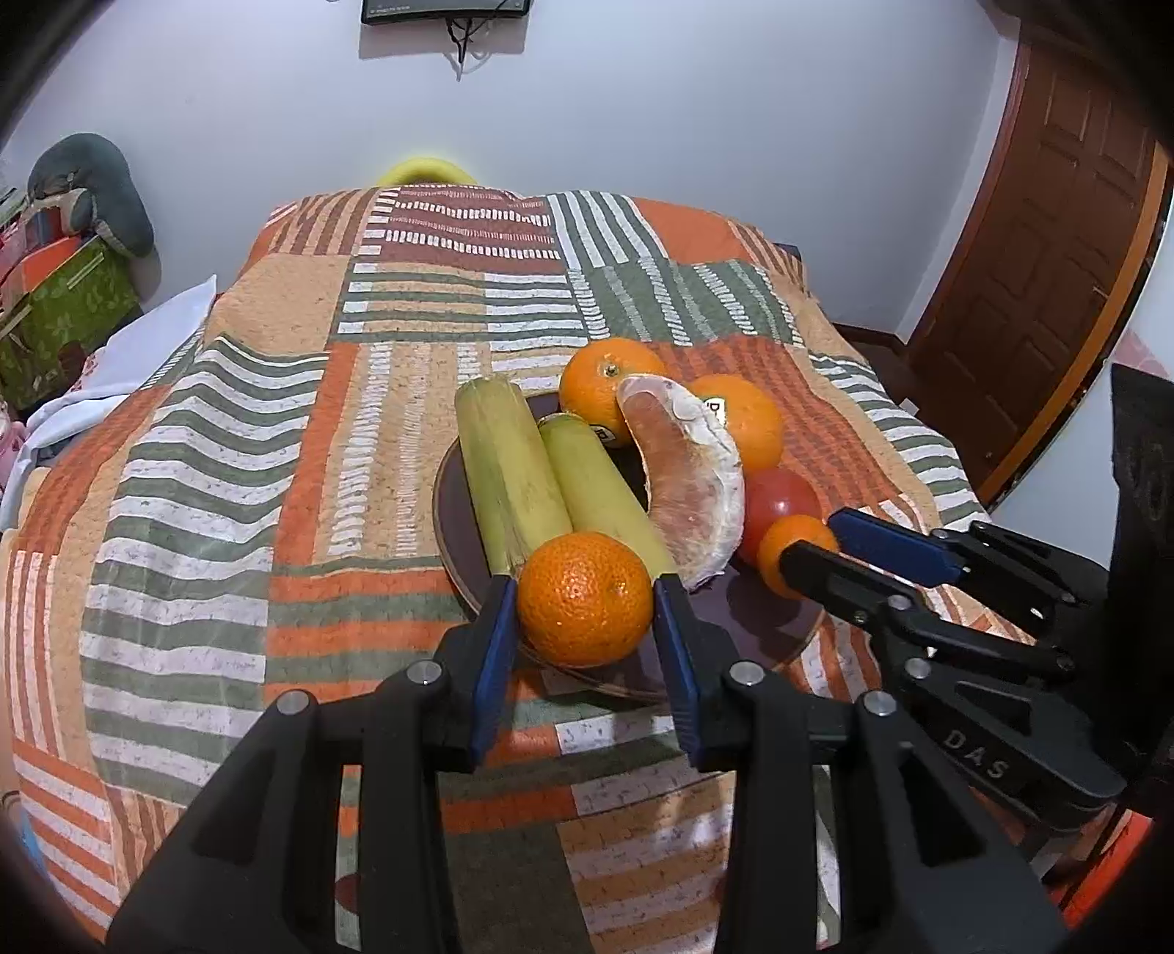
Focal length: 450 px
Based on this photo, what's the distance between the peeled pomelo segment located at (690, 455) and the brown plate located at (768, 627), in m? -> It comes to 0.084 meters.
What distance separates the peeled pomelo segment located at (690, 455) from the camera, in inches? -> It's roughly 7.7 inches from the lens.
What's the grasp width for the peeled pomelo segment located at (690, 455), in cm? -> My estimate is 4.3 centimeters.
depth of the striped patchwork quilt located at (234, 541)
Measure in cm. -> Maybe 16.4 centimeters.
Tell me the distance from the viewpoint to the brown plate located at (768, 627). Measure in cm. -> Roughly 17.7 centimeters.
